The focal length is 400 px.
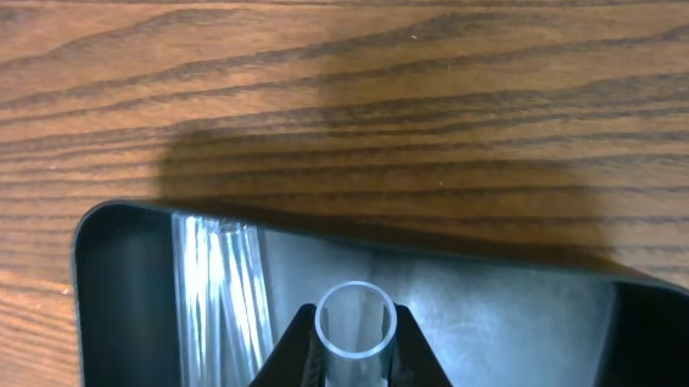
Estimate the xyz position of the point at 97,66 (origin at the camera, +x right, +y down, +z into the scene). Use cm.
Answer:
(-10.2, -5.3, 16.9)

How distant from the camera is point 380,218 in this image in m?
0.148

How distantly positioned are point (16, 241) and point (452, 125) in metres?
0.209

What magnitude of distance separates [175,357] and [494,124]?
15.6cm

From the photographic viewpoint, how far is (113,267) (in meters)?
0.141

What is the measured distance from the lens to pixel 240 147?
15.8 centimetres

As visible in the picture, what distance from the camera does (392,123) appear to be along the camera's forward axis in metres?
0.142

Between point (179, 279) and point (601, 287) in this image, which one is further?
point (179, 279)

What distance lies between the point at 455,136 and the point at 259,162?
75 mm

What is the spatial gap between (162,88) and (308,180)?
7.1 cm

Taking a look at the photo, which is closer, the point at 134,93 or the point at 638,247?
the point at 638,247

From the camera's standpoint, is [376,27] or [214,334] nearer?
[376,27]

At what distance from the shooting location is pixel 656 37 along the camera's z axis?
0.390ft

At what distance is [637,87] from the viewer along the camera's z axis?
122 millimetres

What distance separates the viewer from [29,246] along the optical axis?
0.633 feet

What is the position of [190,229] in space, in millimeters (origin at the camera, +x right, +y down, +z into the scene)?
(-62, 14, 161)

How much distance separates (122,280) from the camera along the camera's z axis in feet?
0.475
